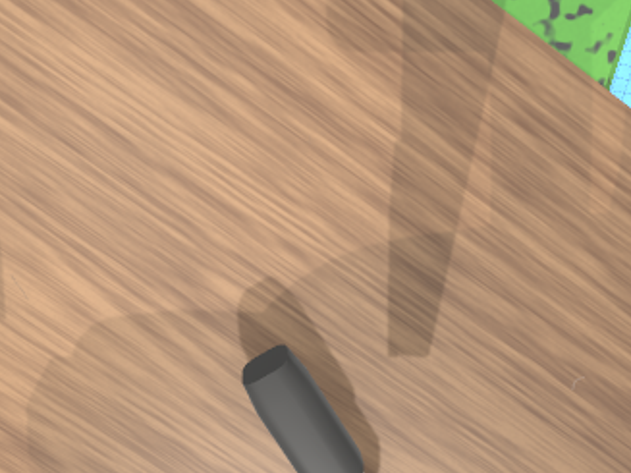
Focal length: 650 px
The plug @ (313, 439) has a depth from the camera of 0.117 m.
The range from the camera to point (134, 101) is 0.110 m.
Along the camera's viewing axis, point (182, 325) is 0.121 m out.
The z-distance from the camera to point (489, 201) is 0.121 m.
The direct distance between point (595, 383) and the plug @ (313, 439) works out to 0.055 m.
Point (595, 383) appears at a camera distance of 0.132 m.
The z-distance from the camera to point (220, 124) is 0.112 m.
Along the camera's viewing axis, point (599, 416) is 0.134 m out.
